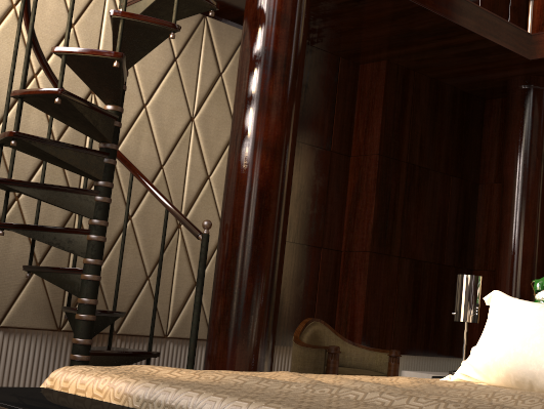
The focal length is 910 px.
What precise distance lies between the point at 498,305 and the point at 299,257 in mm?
2808

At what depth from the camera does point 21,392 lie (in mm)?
1979

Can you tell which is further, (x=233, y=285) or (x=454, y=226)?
(x=454, y=226)

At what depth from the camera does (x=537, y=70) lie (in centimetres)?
552

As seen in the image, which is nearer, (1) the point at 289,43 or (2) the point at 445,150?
(1) the point at 289,43

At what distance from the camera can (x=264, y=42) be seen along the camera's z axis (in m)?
4.19

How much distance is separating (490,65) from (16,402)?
4.35m

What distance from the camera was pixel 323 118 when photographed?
564 centimetres

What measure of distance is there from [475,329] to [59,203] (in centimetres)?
326

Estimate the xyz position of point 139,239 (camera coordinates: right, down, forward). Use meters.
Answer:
(-0.67, 0.18, 4.77)

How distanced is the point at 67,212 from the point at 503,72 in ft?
9.31

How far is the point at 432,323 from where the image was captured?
5.90 m

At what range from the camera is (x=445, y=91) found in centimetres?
605

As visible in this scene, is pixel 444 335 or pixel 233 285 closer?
pixel 233 285

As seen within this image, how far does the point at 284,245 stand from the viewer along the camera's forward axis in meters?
4.18

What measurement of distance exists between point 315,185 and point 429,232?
0.90 m

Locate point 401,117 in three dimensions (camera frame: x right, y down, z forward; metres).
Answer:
(0.82, -0.56, 5.75)

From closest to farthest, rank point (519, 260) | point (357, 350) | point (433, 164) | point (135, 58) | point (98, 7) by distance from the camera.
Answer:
point (135, 58) < point (98, 7) < point (357, 350) < point (519, 260) < point (433, 164)

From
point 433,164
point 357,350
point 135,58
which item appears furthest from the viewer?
point 433,164

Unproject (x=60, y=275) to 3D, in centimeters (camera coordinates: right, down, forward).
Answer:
(-91, 30, 406)

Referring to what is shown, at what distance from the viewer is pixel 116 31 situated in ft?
12.4

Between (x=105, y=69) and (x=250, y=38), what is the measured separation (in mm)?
777

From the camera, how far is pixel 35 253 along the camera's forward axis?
441 centimetres
